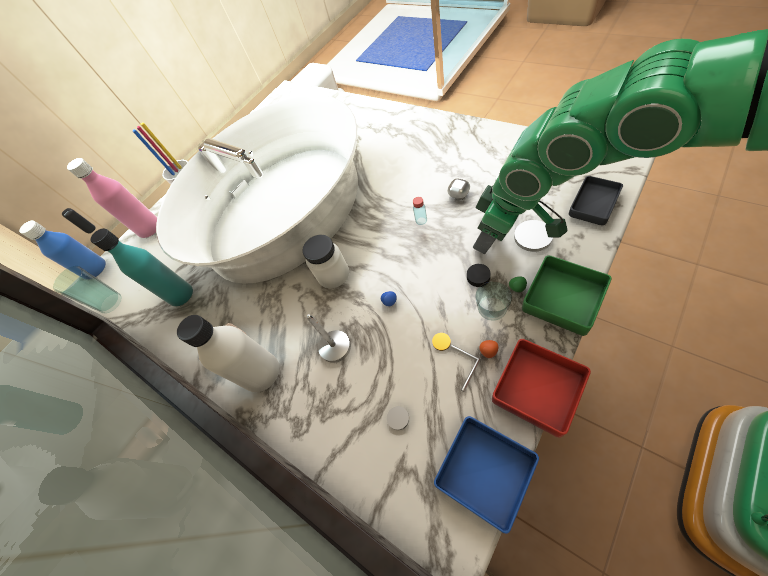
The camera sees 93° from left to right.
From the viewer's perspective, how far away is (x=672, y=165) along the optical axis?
1755 millimetres

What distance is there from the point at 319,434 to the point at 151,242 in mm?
695

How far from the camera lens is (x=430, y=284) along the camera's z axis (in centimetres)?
71.4

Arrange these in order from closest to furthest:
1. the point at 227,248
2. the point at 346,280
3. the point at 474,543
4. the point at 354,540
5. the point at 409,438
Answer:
the point at 354,540 < the point at 474,543 < the point at 409,438 < the point at 346,280 < the point at 227,248

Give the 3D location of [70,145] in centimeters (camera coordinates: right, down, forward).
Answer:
(-166.9, -75.9, 195.0)

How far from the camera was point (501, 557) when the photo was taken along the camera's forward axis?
114.6 centimetres

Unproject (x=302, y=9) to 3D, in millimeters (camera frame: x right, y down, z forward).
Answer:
(-623, -2130, 2800)

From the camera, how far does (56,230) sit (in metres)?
2.037

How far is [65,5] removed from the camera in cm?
174.0

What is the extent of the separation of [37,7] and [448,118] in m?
2.064

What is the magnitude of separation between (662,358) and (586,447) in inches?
17.52

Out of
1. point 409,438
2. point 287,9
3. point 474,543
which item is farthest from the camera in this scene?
point 287,9

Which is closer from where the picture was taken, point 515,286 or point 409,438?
point 409,438

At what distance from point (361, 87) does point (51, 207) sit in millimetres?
2011

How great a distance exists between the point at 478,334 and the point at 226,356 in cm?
41.5

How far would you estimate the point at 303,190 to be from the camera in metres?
0.913

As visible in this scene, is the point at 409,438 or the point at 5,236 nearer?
the point at 409,438

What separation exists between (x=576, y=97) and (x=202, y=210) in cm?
79.0

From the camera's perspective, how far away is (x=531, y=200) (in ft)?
1.742

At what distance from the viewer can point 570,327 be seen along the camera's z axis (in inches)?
23.67

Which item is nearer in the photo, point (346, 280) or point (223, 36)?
point (346, 280)

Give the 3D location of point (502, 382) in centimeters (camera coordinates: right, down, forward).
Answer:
(19.1, 15.2, 59.1)

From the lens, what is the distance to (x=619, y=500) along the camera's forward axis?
1.158 m
